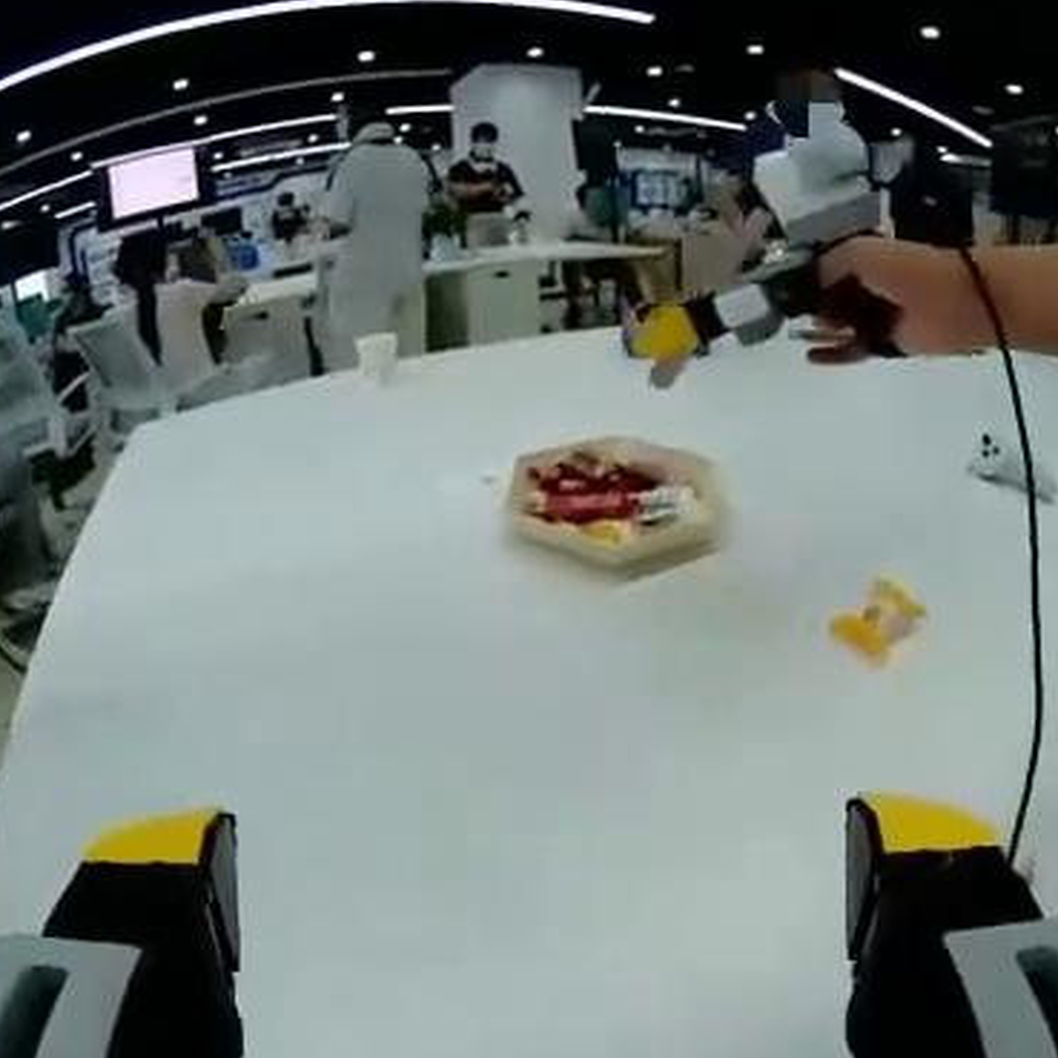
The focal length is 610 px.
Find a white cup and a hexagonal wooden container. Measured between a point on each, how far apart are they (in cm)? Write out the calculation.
White cup: at (377, 348), depth ≈ 95.3 cm
Hexagonal wooden container: at (669, 543), depth ≈ 48.6 cm
Gap in the image plane ≈ 48.0 cm
Depth gap = 95.3 − 48.6 = 46.7 cm
Straight-line distance = √(gap in the image plane² + depth gap²) = √(48.0² + 46.7²) = 67.0 cm
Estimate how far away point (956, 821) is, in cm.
8.0
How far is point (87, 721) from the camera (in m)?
0.347
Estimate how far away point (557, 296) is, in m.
3.981
